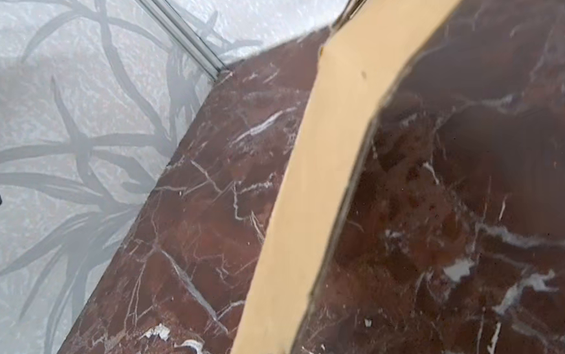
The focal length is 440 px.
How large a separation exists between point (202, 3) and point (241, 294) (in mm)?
555

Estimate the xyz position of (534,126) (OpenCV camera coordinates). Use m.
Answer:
(0.201, -0.039, 0.348)

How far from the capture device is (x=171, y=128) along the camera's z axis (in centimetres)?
87.1

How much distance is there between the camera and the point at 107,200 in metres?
0.78

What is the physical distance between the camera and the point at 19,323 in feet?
2.25

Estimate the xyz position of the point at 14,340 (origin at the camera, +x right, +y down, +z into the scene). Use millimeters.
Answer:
(-403, 224, 682)

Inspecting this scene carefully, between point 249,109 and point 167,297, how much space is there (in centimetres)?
28.7

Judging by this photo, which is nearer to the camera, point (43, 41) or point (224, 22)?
point (43, 41)

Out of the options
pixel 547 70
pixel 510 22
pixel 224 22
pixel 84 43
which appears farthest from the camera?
pixel 224 22

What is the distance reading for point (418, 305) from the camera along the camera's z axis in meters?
0.33

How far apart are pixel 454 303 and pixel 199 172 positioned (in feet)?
1.45

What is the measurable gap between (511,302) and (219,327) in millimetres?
273

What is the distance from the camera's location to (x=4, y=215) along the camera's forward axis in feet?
2.21

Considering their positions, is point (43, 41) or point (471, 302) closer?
point (471, 302)

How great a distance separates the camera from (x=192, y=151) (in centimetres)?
73.5

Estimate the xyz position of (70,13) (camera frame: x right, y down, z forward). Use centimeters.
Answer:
(-37.2, -26.9, 73.9)

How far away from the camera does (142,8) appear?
83.0cm

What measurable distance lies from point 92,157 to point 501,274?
0.67m

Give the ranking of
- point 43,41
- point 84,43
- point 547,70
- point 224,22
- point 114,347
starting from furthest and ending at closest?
point 224,22
point 84,43
point 43,41
point 114,347
point 547,70

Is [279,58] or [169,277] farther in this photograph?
[279,58]

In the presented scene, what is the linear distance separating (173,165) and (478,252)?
0.55 m

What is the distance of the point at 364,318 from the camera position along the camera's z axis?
0.35 meters

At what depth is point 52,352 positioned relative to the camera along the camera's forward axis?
716mm
